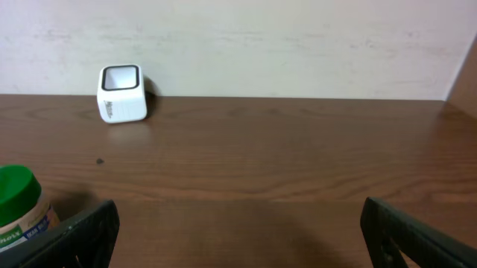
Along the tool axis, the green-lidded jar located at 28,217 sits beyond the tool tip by 8.8 cm.
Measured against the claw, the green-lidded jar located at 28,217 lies left.
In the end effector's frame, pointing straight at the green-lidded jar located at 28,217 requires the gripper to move down.
